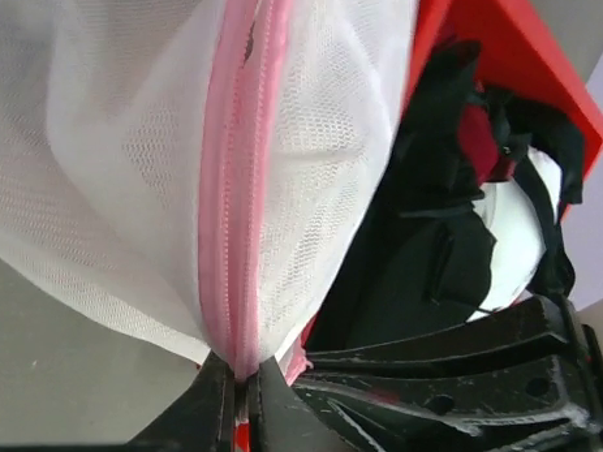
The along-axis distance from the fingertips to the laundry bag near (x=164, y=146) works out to 0.023 m.
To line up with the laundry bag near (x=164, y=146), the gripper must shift left.
